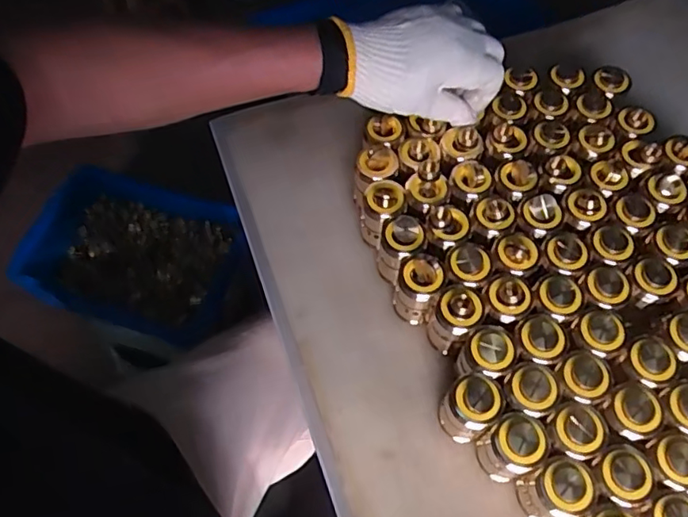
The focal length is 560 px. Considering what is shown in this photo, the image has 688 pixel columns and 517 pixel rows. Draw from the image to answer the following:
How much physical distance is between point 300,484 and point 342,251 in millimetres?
584

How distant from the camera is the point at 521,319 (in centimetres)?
43.3

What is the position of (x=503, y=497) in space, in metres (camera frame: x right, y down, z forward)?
(0.122, 0.183, 0.428)

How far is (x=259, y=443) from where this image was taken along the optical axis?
24.74 inches

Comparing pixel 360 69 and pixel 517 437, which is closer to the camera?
pixel 517 437

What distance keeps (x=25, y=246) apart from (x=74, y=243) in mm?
76

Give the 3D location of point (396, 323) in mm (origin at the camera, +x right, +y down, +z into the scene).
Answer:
(47, 57, 495)

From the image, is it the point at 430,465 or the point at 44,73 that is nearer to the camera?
the point at 44,73

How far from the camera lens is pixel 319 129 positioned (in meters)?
0.60

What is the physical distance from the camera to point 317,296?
0.51m

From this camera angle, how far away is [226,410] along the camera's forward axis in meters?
0.62

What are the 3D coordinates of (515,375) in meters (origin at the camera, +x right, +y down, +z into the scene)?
(0.126, 0.086, 0.410)

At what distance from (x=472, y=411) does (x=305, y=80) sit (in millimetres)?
278

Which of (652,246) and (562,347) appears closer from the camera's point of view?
(562,347)

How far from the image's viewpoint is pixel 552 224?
47.0 cm

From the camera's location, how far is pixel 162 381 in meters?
0.61

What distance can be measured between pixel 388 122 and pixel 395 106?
0.05 m

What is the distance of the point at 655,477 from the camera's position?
15.07 inches

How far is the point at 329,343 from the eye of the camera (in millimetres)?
492

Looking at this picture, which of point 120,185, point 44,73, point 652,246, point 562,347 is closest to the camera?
point 44,73

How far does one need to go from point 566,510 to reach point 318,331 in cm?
23.5

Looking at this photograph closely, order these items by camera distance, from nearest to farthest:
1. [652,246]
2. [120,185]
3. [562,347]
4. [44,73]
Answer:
[44,73] < [562,347] < [652,246] < [120,185]

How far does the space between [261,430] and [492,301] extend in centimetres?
32.5
